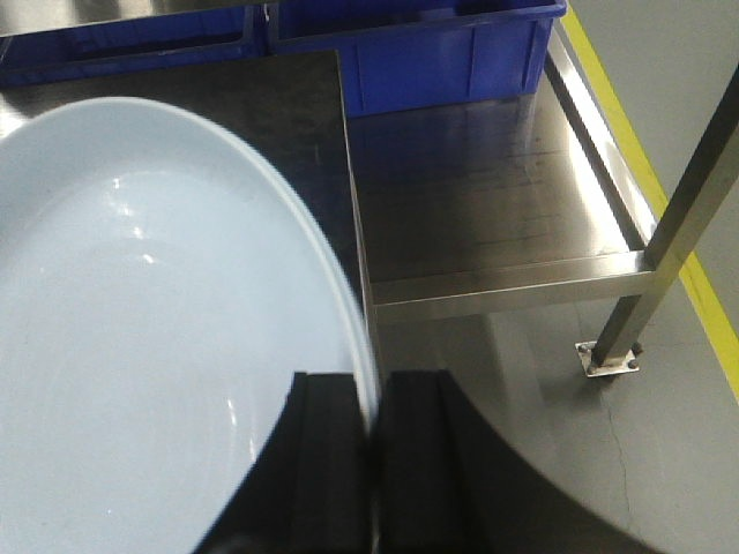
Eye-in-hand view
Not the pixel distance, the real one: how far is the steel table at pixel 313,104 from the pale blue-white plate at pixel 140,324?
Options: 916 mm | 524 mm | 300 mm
300 mm
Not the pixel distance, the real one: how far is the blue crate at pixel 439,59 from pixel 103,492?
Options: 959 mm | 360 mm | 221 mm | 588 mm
959 mm
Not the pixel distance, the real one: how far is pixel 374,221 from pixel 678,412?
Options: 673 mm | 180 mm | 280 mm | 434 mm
673 mm
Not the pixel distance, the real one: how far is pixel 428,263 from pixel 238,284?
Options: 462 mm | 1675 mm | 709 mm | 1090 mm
709 mm
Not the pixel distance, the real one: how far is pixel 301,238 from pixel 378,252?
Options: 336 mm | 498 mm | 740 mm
740 mm
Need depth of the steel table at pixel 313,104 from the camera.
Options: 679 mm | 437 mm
437 mm
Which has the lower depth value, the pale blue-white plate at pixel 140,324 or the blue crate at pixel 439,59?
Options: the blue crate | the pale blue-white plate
the pale blue-white plate
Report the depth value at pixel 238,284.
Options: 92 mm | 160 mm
160 mm
